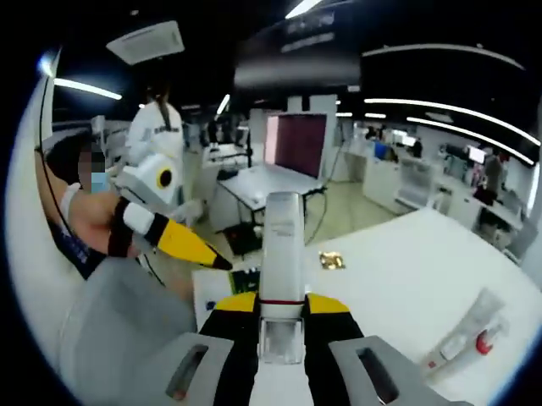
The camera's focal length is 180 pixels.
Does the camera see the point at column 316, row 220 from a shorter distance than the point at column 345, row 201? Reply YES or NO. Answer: YES
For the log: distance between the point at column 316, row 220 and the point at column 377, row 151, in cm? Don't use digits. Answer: one hundred fifty-five centimetres
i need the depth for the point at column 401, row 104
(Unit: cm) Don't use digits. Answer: three hundred twenty centimetres
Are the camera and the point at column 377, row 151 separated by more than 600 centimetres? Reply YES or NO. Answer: NO
